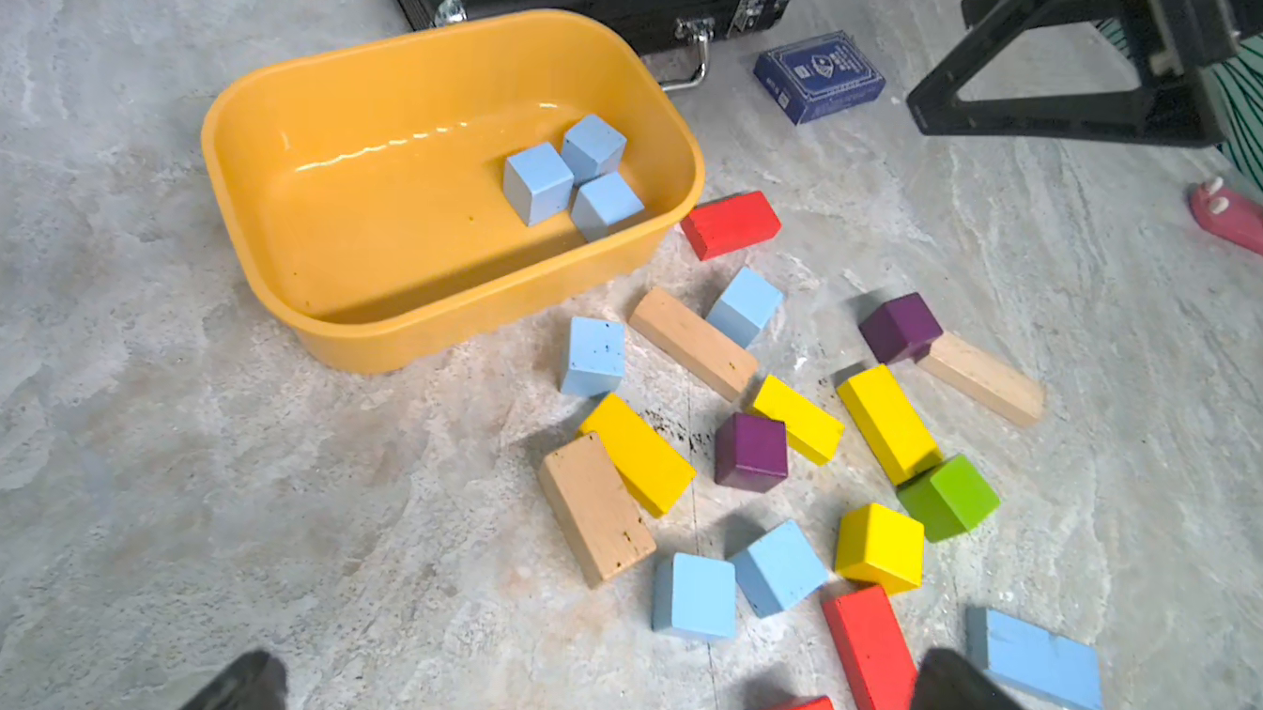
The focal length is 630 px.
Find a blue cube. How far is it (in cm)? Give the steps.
Location: (693, 589)
Opposite edges: (654, 596), (735, 596)
Apparent span = 735 - 654 = 81 px
Actual span ≈ 3.7 cm
Depth = focal length * actual span / apparent span = 630 * 3.7 / 81 = 28.8 cm
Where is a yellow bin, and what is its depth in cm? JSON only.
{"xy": [355, 146], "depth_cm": 38.6}
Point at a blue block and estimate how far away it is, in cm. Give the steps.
Location: (1031, 659)
Opposite edges: (967, 635), (1100, 685)
Apparent span = sqrt((1100 - 967)^2 + (685 - 635)^2) = 142 px
Actual span ≈ 6.7 cm
Depth = focal length * actual span / apparent span = 630 * 6.7 / 142 = 29.7 cm
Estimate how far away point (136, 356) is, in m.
0.314
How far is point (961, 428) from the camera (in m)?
0.389
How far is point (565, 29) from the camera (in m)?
0.400
